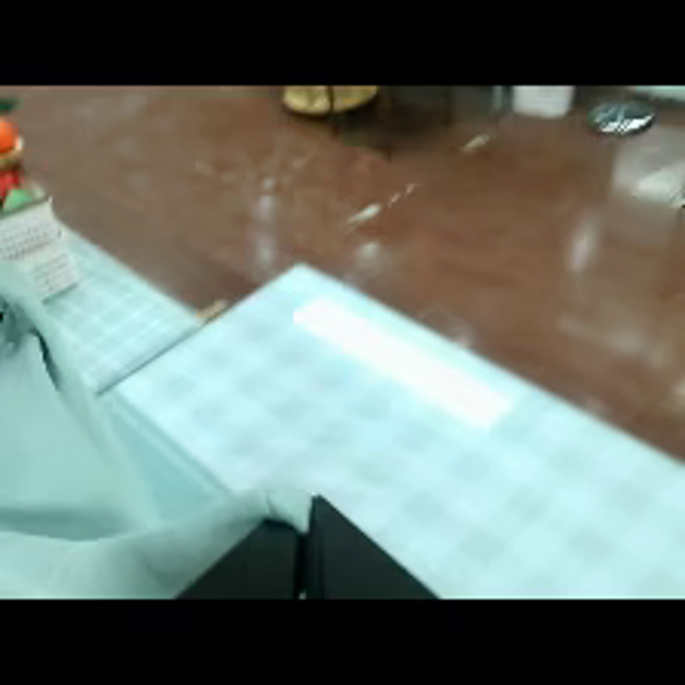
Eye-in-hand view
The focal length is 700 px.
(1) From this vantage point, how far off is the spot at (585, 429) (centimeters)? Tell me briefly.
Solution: The depth of the spot at (585, 429) is 80.4 centimeters.
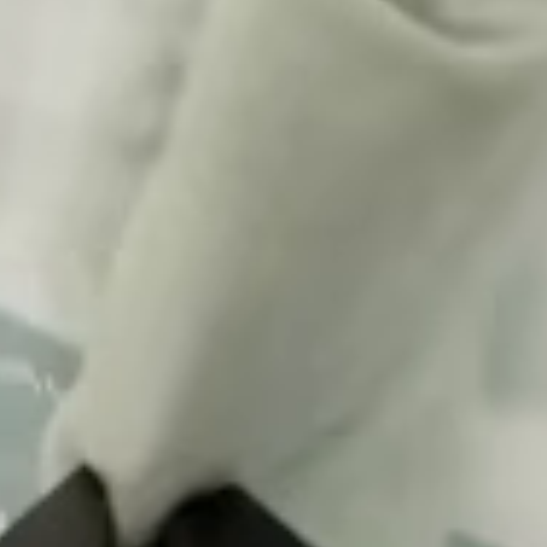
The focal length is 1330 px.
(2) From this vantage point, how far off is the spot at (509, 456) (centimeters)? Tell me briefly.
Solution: The depth of the spot at (509, 456) is 37.7 centimeters.
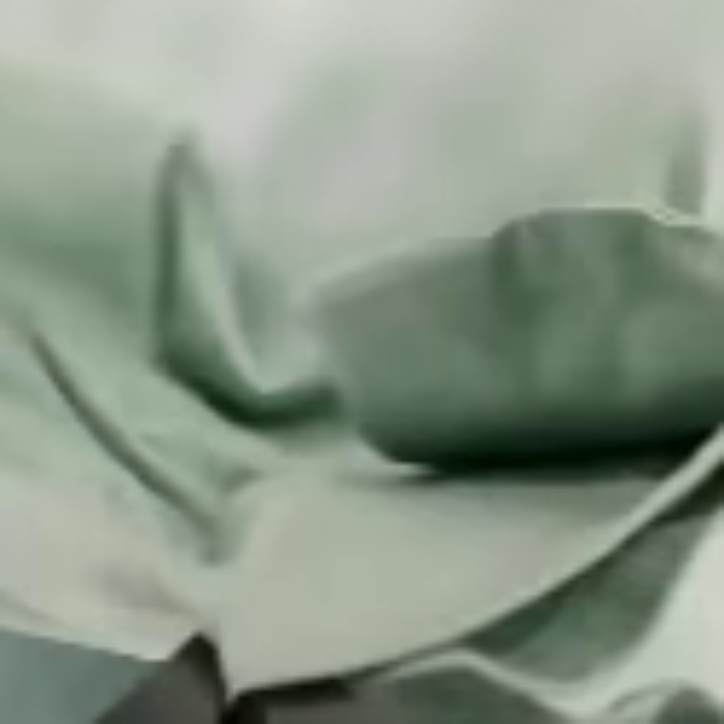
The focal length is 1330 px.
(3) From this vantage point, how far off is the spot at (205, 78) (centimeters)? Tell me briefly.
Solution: The depth of the spot at (205, 78) is 67.5 centimeters.
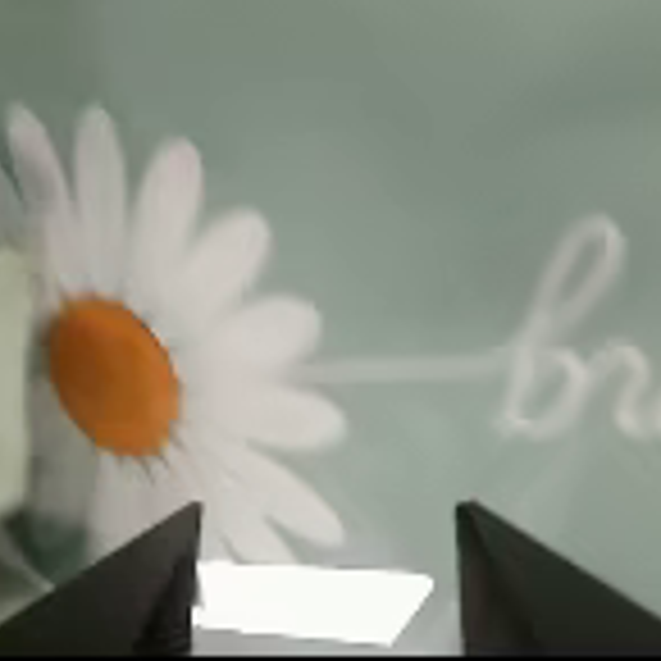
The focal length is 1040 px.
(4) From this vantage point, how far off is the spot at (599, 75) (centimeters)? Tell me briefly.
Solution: The depth of the spot at (599, 75) is 17.7 centimeters.
